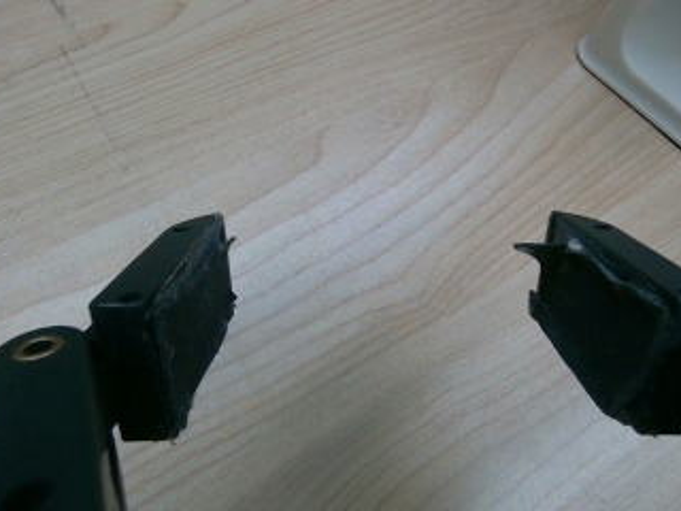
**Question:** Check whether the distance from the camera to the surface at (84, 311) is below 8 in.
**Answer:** Yes

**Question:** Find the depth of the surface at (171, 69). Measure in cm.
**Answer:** 18.9 cm

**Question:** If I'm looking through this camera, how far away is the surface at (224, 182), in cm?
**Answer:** 16.5 cm

